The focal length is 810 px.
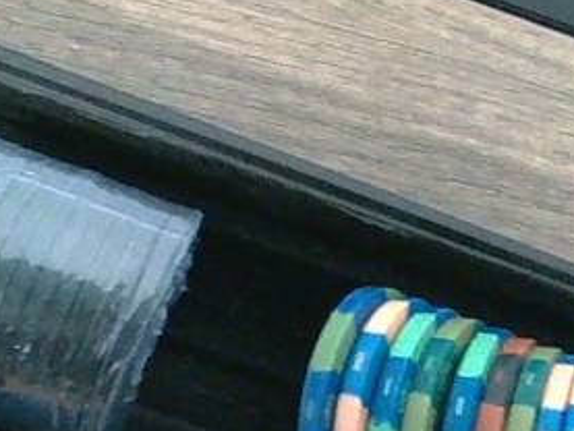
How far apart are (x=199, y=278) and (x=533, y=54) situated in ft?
0.33

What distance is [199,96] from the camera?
162mm

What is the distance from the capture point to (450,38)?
7.30 inches

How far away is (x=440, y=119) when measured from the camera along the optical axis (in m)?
0.18

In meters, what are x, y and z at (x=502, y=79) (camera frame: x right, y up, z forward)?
(0.046, 0.029, 0.185)

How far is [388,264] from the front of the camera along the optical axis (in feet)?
0.43

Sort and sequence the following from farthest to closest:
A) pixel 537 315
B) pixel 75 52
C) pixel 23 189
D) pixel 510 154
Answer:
pixel 510 154
pixel 75 52
pixel 537 315
pixel 23 189

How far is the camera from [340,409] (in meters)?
0.11

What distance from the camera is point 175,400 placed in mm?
130

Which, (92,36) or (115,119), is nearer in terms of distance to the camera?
(115,119)

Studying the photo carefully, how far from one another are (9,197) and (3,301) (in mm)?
13

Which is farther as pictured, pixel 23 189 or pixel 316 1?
pixel 316 1

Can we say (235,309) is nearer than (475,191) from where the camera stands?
Yes

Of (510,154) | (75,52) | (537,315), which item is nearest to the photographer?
(537,315)

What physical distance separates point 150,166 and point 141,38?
0.164ft

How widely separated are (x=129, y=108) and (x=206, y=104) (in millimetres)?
43

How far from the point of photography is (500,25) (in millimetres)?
190

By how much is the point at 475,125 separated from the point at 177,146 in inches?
3.21

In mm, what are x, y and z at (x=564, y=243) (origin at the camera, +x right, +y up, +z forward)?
(57, -6, 174)

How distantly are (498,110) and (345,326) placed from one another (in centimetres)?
8.7

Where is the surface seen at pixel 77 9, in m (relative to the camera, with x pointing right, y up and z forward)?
(-0.041, 0.040, 0.162)

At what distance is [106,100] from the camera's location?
0.12 metres

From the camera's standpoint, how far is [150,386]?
130 millimetres
